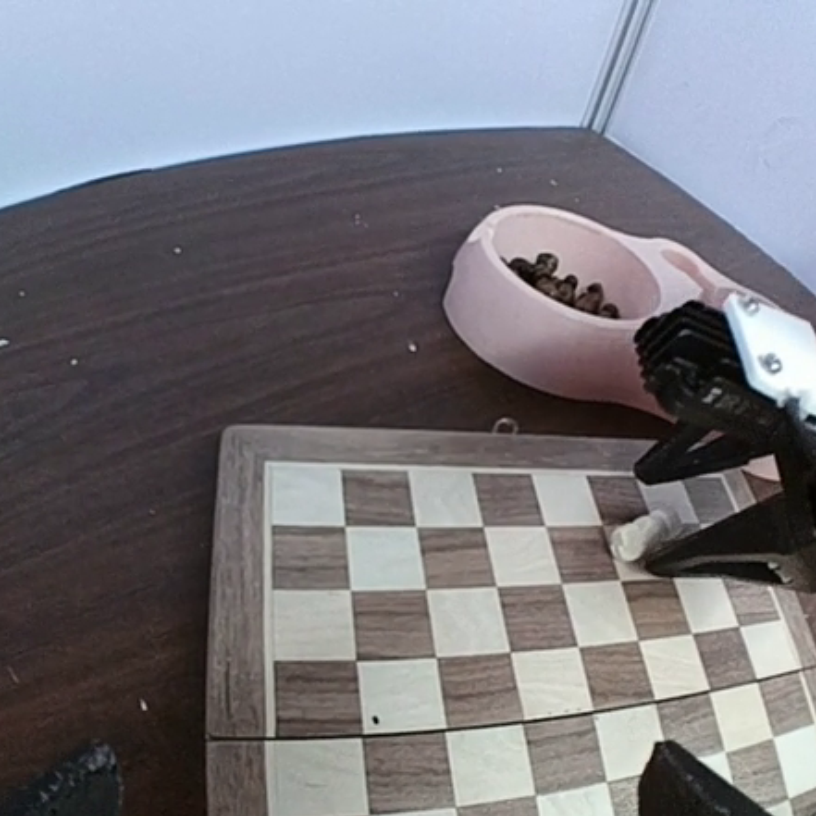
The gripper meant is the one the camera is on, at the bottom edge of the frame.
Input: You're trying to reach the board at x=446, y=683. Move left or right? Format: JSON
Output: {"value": "right"}
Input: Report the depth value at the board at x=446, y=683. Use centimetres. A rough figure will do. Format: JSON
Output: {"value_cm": 22}
